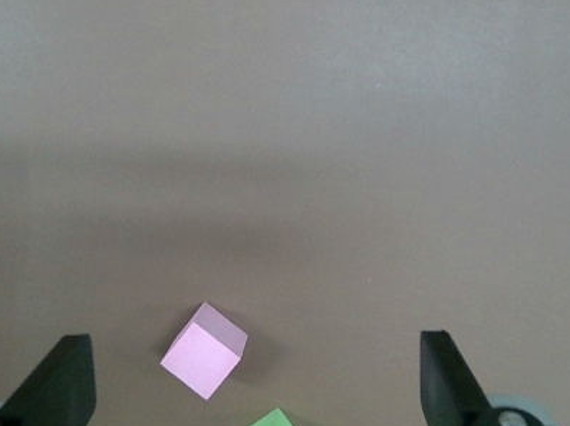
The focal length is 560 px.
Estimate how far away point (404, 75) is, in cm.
59.0
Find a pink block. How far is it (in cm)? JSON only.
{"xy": [207, 349], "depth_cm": 56.9}
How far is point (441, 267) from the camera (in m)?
0.61
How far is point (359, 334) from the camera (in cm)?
61.8
